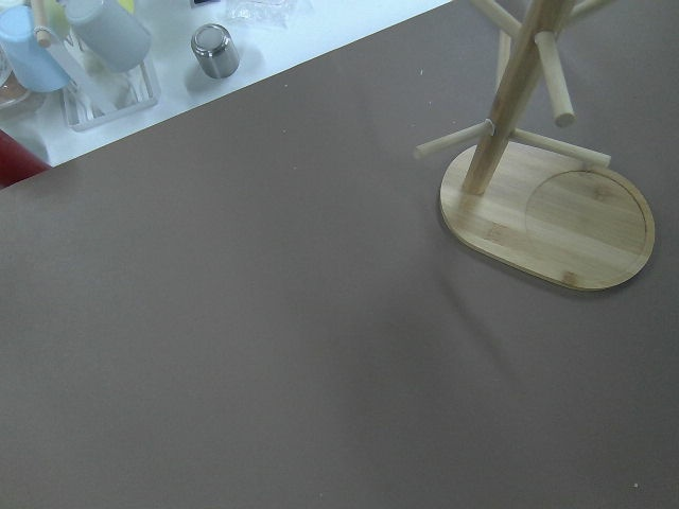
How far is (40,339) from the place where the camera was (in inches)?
20.56

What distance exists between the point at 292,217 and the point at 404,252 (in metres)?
0.13

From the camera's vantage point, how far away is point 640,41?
570 millimetres

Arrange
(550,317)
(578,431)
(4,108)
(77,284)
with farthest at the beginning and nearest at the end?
(4,108) → (77,284) → (550,317) → (578,431)

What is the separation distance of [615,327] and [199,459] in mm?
422

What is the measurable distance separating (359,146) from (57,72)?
0.40m

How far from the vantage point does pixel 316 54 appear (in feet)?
2.33

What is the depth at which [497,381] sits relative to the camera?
1.551 feet

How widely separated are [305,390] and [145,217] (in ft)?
0.86

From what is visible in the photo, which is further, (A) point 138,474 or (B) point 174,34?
(B) point 174,34

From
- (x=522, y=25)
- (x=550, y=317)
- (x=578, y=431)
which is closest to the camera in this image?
(x=522, y=25)

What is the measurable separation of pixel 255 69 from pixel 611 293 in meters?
0.55

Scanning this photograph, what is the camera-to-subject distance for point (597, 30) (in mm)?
579

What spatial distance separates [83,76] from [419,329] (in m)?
0.54

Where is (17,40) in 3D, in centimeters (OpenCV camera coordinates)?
(-37.7, -25.3, 57.2)

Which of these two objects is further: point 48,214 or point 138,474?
point 48,214

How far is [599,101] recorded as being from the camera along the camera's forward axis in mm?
551

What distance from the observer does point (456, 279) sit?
50.5cm

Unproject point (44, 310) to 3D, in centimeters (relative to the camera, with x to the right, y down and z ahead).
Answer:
(-32.0, 5.7, 53.2)

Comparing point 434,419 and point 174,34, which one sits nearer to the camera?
point 434,419

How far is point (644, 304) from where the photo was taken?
0.48 metres

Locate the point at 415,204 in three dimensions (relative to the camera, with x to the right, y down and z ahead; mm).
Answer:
(81, -58, 533)

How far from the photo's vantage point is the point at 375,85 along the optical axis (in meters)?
0.58
